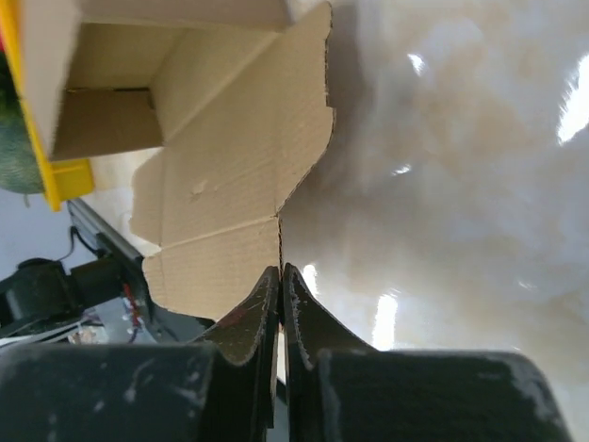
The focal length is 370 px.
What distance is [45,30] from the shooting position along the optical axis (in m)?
0.172

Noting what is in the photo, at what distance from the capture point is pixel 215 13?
0.150 meters

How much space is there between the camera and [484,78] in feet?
0.396

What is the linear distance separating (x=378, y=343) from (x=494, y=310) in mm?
69

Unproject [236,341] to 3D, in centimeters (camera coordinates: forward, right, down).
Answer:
(7.6, -1.2, 2.5)

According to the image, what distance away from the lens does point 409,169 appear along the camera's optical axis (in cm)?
15.1

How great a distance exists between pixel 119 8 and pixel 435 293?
165 millimetres

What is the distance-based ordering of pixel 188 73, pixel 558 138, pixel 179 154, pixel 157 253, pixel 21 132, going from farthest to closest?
pixel 21 132 → pixel 157 253 → pixel 179 154 → pixel 188 73 → pixel 558 138

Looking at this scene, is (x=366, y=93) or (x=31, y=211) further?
(x=31, y=211)

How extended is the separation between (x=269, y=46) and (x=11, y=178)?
0.472 metres

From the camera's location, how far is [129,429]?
0.095 feet

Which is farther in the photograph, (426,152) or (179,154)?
(179,154)

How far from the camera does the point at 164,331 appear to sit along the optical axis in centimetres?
46.8

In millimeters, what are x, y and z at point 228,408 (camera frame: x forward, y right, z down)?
(37, -7, 19)

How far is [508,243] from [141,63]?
10.43 inches

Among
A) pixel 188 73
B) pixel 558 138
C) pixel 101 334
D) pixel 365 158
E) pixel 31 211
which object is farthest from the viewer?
pixel 101 334

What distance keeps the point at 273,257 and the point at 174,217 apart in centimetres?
14.0

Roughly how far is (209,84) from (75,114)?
113 mm

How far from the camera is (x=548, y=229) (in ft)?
0.391

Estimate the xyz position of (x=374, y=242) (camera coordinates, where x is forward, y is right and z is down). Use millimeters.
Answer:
(176, 38, 10)

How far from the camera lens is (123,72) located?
273 mm

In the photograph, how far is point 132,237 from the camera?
0.482 metres

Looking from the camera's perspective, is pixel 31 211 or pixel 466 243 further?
pixel 31 211
